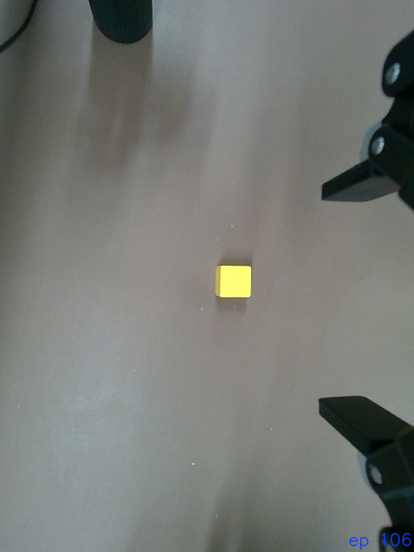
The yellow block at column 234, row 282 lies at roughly 0.526 meters from the camera.
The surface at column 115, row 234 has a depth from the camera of 0.548 meters.
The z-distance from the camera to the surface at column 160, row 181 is 0.558 meters.
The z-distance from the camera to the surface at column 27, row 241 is 0.528 meters.
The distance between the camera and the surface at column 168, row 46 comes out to 0.558 meters.
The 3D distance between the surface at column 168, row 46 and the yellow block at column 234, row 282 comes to 0.413 meters.
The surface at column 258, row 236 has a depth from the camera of 0.584 meters.
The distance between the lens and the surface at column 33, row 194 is 0.528 meters.
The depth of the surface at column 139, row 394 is 0.556 meters.
